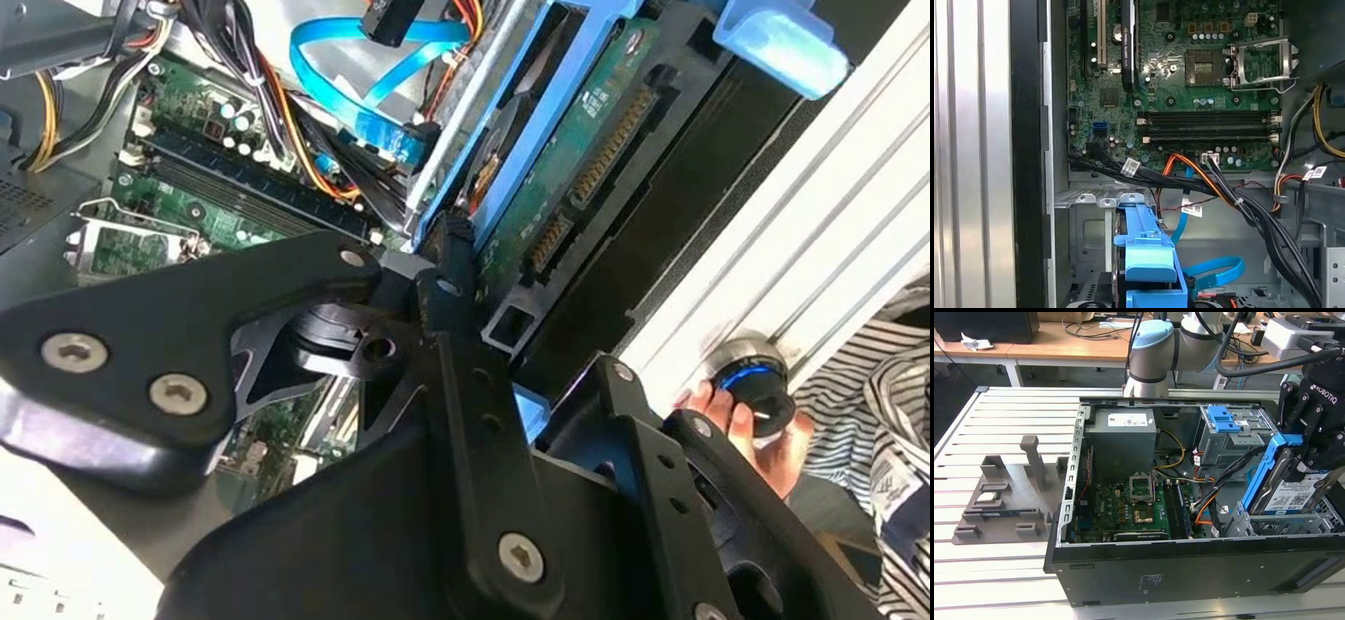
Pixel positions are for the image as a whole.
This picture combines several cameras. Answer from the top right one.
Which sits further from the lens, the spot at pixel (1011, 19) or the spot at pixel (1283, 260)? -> spot at pixel (1283, 260)
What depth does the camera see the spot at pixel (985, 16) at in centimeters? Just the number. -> 39.1
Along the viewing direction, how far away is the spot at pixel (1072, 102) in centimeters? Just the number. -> 36.8
